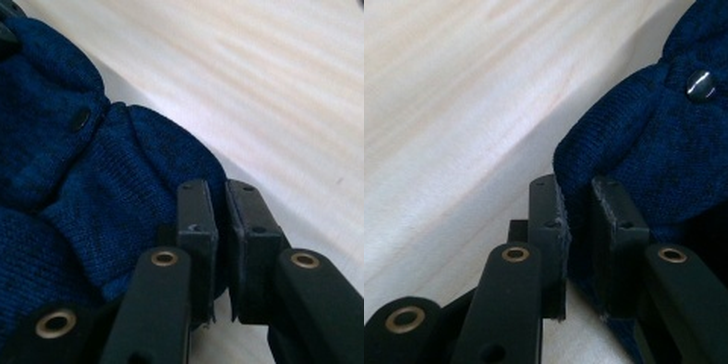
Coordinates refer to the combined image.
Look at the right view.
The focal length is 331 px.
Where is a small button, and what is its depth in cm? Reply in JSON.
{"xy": [701, 84], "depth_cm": 11.3}
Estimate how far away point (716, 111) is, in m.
0.114
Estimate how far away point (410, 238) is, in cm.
12.5
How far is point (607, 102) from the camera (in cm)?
10.1
